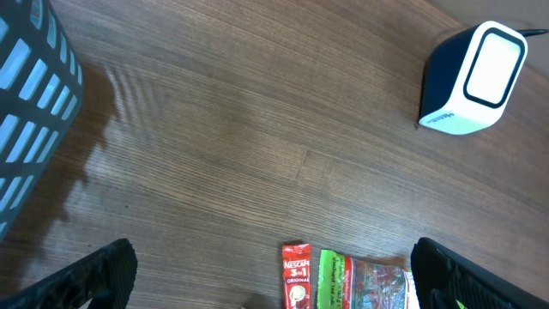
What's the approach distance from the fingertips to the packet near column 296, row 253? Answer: That'd be 16.3 centimetres.
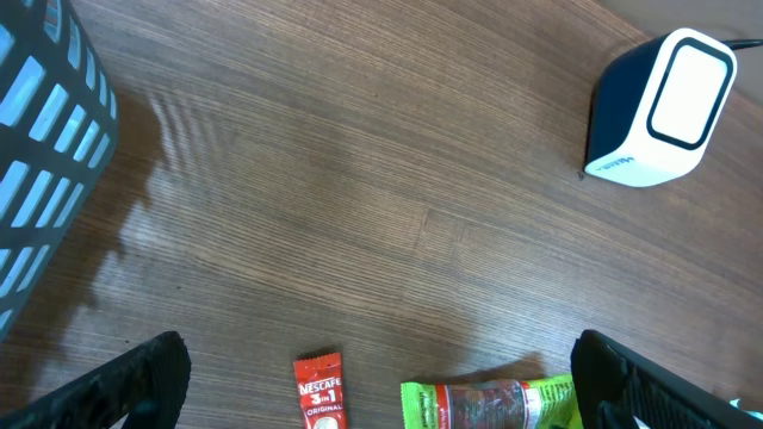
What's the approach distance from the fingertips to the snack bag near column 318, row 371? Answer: That'd be 13.4 centimetres.
